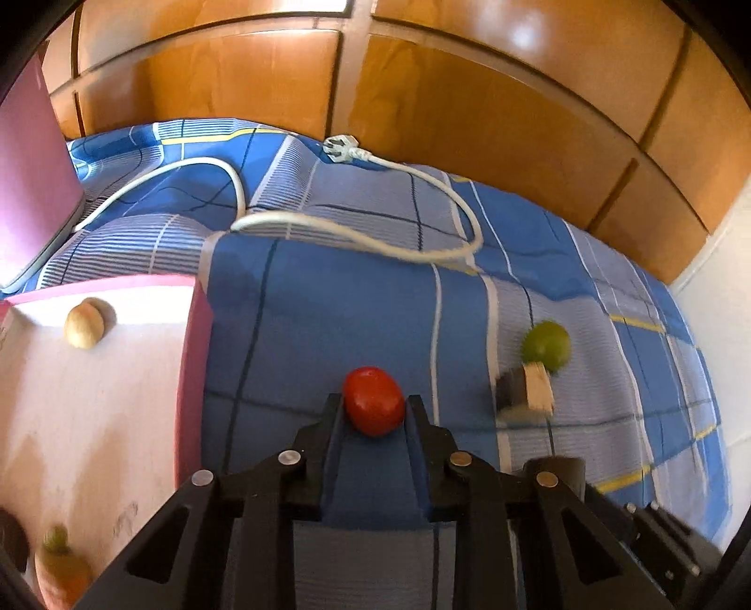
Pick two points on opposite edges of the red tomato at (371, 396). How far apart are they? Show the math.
Actual size ≈ 2.9 cm
Edges: (358, 368), (388, 432)
Size in pixels = sqrt((388 - 358)^2 + (432 - 368)^2) = 71 px
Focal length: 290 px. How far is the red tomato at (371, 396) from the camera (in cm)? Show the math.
Distance from the camera = focal length * actual size / size in pixels = 290 * 2.9 / 71 = 11.8 cm
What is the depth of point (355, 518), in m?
0.10
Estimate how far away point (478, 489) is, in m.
0.06
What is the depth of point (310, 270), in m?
0.15
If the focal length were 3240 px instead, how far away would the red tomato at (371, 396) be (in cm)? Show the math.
Distance from the camera = focal length * actual size / size in pixels = 3240 * 2.9 / 71 = 132.3 cm
